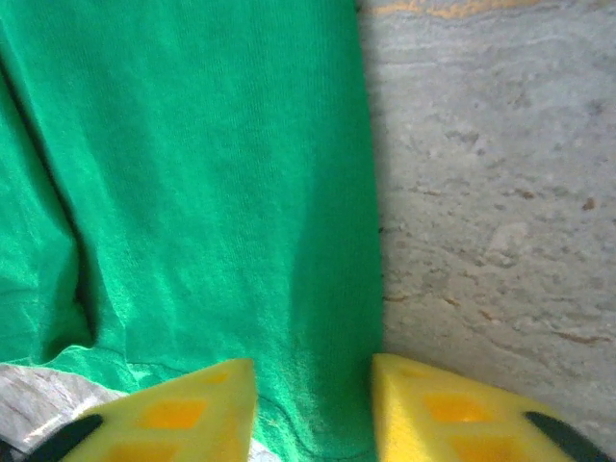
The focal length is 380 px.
distance from camera to pixel 12,346: 18.2 centimetres.
sensor-to-pixel 317,183 distance: 8.1 centimetres.
more remote of pixel 539,268 and pixel 61,405: Pixel 61,405.
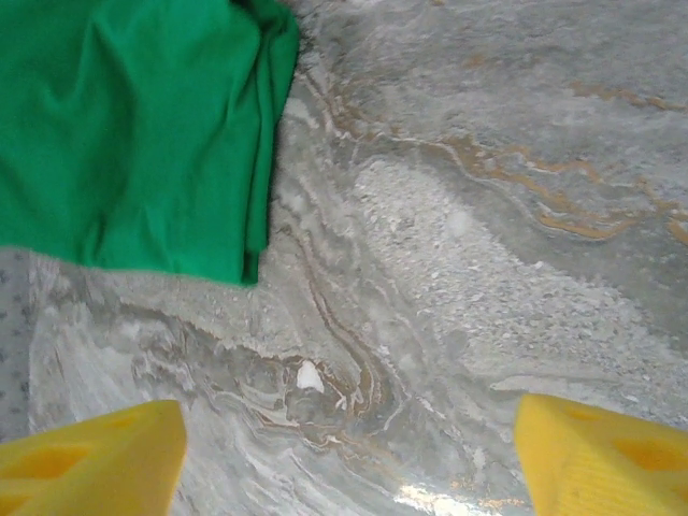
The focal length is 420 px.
distance from camera to pixel 432,401: 19.9 centimetres.
sensor-to-pixel 533,122 distance: 17.3 centimetres.
more remote of pixel 137,444 and pixel 622,29: Pixel 622,29.
